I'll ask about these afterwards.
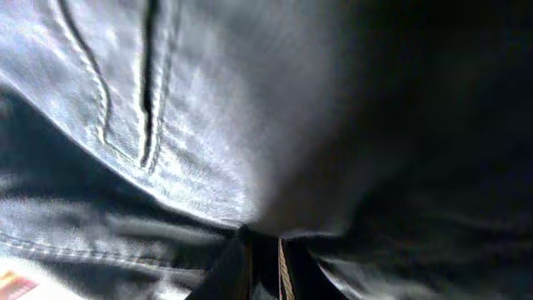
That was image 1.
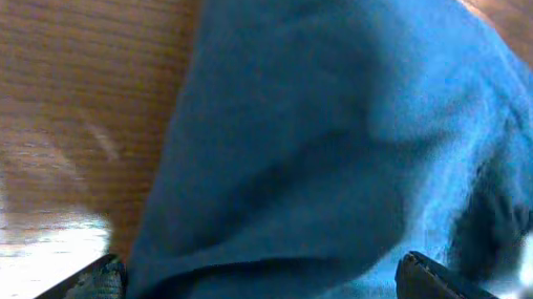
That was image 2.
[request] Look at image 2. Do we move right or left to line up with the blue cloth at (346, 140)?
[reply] My answer: right.
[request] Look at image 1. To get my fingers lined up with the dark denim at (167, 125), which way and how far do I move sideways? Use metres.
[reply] Approximately 0.034 m to the left.
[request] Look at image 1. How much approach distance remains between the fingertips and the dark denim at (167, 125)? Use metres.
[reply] Roughly 0.016 m ahead of the tips.
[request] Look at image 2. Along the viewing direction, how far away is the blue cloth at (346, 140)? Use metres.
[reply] Estimated at 0.138 m.
